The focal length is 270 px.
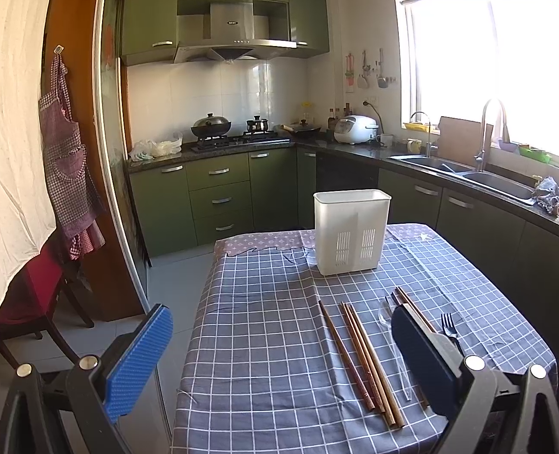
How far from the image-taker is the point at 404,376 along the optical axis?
0.937ft

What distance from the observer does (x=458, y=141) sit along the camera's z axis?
1.243m

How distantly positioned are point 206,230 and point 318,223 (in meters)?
1.603

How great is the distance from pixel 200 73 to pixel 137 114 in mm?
636

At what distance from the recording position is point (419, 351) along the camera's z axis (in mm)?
78

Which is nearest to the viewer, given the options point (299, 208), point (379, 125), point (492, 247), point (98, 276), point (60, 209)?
point (492, 247)

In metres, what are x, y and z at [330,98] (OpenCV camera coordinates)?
(0.454, -1.157, 2.151)

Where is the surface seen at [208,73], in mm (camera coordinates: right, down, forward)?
(-614, -1337, 1967)

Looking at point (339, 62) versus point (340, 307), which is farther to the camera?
point (339, 62)

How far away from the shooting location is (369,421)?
0.234 metres

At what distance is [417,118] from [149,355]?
2007mm

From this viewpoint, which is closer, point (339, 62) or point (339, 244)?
point (339, 244)

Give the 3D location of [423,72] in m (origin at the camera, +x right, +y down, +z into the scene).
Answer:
(1.016, -1.108, 1.441)

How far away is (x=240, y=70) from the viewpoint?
207.5 cm

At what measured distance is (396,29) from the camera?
1375 millimetres

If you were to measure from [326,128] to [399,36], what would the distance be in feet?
3.482

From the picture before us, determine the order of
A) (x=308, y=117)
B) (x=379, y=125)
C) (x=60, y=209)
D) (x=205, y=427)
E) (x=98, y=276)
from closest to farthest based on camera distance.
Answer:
(x=205, y=427) < (x=60, y=209) < (x=98, y=276) < (x=379, y=125) < (x=308, y=117)

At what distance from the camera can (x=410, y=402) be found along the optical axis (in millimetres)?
247

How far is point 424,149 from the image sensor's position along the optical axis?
4.726ft

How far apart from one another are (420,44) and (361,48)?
50.8 cm

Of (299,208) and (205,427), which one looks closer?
(205,427)

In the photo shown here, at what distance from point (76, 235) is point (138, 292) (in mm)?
462

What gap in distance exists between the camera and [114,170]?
1258 millimetres
